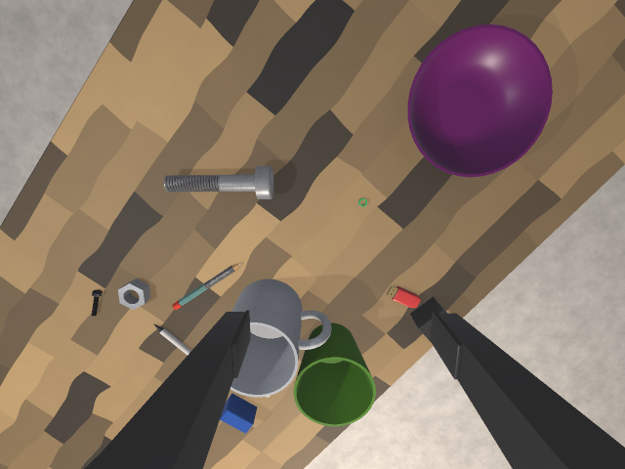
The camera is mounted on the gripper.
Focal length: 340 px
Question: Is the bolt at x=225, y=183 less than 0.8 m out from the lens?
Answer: yes

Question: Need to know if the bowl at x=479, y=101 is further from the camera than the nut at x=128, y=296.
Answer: no

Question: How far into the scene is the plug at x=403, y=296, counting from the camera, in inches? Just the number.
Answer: 17.0

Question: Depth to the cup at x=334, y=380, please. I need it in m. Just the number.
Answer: 0.440

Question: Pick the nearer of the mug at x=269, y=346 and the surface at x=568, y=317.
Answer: mug at x=269, y=346

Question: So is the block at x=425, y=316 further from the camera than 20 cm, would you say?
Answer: yes

